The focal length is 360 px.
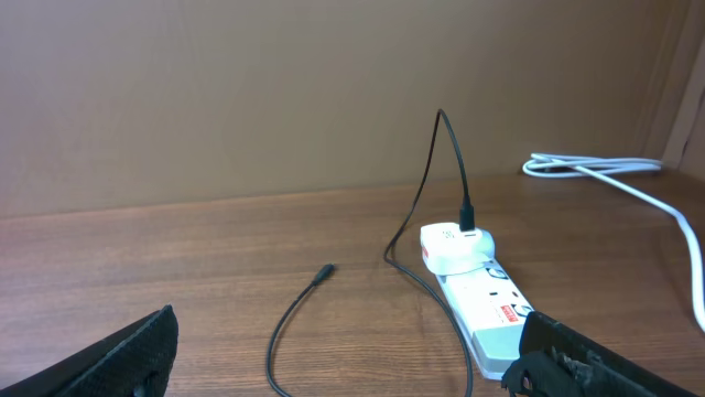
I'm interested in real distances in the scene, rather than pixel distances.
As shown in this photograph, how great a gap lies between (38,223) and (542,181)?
2.807ft

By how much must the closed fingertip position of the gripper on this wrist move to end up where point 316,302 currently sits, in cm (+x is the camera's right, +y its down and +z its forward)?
(-3.3, 7.4, 27.6)

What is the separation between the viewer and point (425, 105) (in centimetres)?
57.5

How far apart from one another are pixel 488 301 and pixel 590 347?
262 mm

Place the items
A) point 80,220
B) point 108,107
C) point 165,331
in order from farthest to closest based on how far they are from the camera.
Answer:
point 80,220 > point 108,107 > point 165,331

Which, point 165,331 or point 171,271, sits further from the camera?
point 171,271

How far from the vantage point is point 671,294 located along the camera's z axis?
1.099 ft

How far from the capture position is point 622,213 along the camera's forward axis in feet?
1.542

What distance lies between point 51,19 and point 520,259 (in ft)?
2.342

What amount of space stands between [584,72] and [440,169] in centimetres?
26.7

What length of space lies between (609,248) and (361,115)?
0.380 m

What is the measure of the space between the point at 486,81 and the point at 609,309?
0.371 metres

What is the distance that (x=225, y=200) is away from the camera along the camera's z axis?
62.9 centimetres

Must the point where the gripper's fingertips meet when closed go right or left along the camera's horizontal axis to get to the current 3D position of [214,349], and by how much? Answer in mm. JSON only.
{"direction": "left", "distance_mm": 124}

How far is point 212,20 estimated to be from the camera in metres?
0.516

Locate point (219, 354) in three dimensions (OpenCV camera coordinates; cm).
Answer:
(-11.7, 14.1, 32.0)

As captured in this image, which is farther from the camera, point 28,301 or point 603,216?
point 603,216

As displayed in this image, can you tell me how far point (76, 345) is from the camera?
34.7 centimetres

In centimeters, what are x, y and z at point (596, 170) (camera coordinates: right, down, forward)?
(40.5, -4.5, 57.9)

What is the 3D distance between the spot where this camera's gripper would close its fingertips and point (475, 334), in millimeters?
229

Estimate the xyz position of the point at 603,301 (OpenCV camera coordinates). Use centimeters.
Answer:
(24.0, 9.8, 33.4)

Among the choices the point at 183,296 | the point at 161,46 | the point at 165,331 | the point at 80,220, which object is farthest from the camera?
the point at 80,220

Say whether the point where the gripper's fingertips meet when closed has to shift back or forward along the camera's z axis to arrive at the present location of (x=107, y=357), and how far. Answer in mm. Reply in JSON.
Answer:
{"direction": "back", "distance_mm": 27}

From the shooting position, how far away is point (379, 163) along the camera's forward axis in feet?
2.024

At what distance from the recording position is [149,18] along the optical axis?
0.513 metres

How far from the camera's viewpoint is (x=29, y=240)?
555 millimetres

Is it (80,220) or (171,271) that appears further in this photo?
(80,220)
